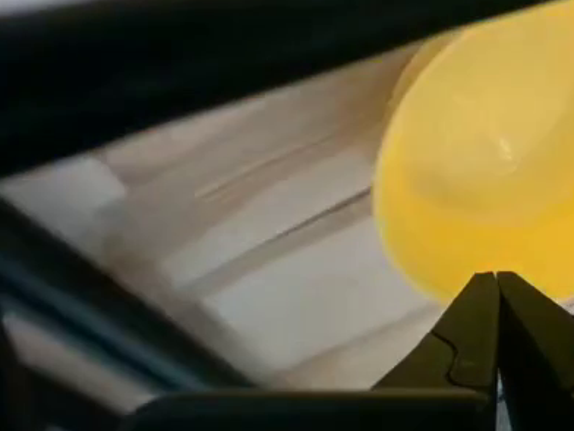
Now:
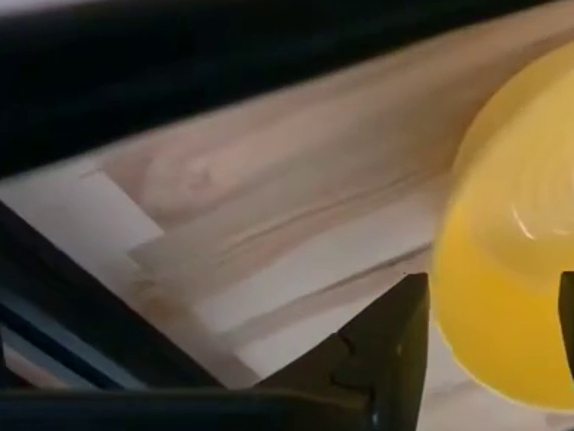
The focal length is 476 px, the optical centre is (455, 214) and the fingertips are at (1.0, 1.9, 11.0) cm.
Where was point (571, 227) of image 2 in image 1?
[496, 171]
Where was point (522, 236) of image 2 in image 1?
[451, 181]
